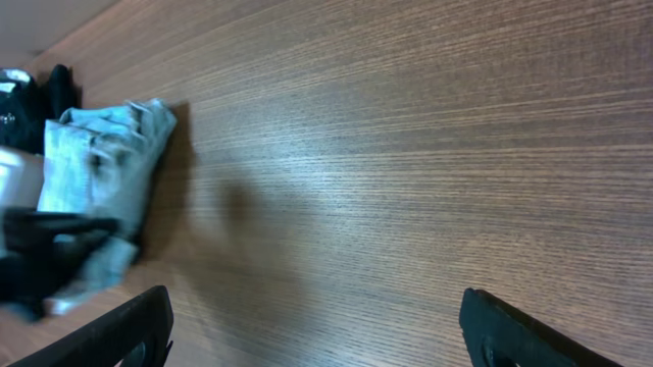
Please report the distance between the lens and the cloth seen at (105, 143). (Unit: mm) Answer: In this image, the depth of the cloth seen at (105, 143) is roughly 316 mm.
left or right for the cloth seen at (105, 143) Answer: To line up with the cloth seen at (105, 143), the gripper must shift left.
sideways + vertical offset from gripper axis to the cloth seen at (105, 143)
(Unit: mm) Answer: Aligning the claw with the cloth seen at (105, 143) in gripper coordinates takes 211 mm left and 26 mm down.
